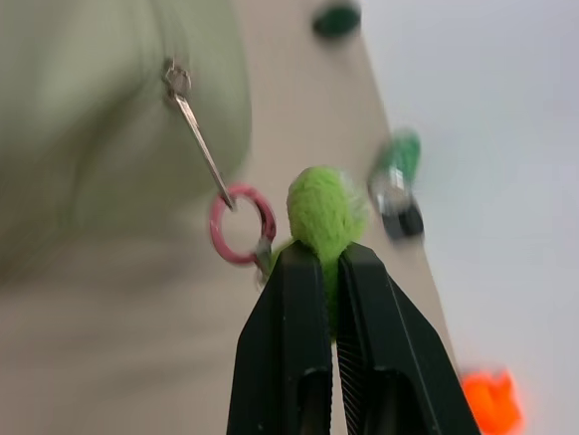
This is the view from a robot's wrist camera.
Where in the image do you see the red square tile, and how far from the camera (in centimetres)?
I can't tell, because I don't see any red square tile.
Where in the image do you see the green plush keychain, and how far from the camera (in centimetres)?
(325, 210), 8.7cm
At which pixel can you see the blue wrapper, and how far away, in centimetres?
This image doesn't seem to have a blue wrapper in it.
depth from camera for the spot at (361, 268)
7.9cm
